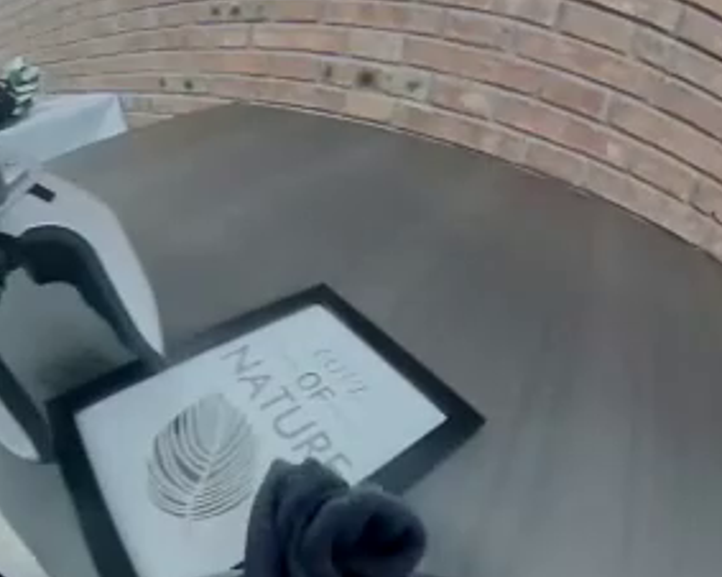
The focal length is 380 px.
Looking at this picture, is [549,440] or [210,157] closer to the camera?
[549,440]

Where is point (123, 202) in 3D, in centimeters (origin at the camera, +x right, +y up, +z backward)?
(-26.9, 11.1, -40.7)

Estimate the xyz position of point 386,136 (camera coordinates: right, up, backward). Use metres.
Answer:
(0.049, 0.279, -0.718)

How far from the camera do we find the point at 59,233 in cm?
15.5

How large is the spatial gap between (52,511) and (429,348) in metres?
0.25

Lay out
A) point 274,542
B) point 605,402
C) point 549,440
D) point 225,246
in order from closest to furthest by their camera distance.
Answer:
point 274,542 < point 549,440 < point 605,402 < point 225,246

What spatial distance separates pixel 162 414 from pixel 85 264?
3.53 inches

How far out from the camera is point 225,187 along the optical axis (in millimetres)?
455

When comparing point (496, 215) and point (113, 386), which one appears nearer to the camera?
point (113, 386)

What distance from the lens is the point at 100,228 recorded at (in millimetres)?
167

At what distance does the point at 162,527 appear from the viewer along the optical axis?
136 mm

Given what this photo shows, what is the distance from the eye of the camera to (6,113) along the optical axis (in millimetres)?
790

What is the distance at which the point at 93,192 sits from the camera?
0.43 m

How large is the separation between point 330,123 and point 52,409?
703 mm

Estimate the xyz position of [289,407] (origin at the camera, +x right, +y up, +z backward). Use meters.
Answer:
(-0.039, -0.065, -0.203)

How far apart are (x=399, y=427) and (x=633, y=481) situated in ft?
0.52

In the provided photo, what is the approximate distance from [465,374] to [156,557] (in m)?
0.21

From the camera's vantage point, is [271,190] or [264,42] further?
[264,42]

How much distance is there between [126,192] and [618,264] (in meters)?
0.60

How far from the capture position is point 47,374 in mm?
198

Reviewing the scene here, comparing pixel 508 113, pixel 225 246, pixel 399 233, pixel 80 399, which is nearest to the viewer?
pixel 80 399

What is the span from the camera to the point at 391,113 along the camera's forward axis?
752mm

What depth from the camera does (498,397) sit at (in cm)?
23.9
